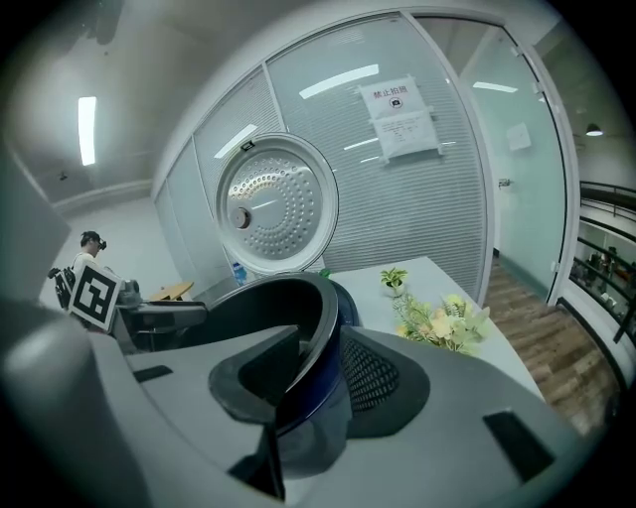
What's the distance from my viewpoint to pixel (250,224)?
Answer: 0.291 m, roughly.
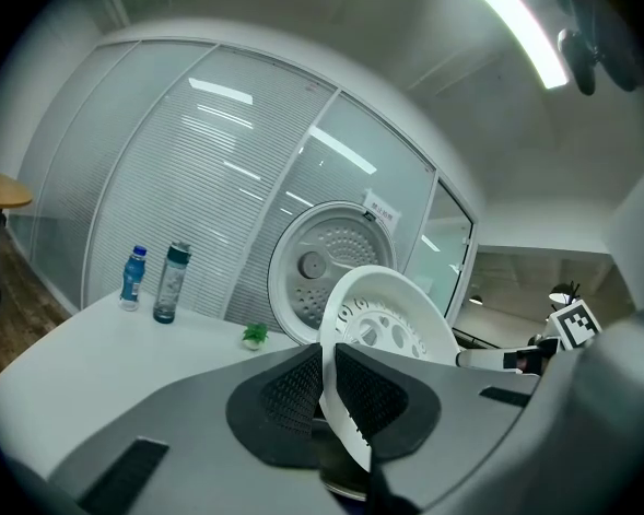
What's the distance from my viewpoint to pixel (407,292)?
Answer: 0.185 m, roughly.
